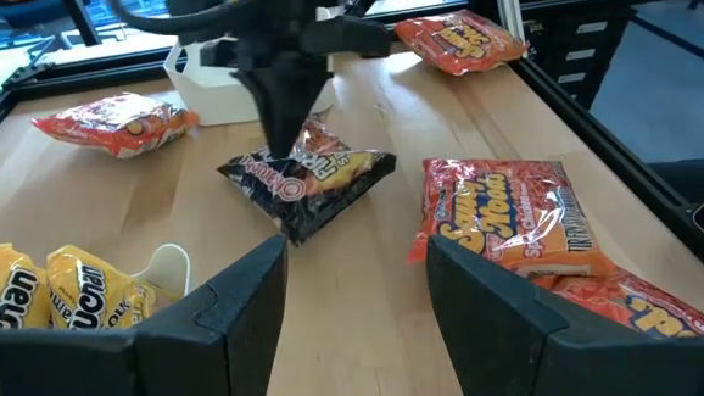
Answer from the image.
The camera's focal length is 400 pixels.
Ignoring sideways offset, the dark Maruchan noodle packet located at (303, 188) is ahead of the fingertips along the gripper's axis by 8.3 inches.
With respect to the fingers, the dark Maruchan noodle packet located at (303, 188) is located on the left.
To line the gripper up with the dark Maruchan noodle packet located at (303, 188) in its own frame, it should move 0.9 inches left and 2.5 inches down.
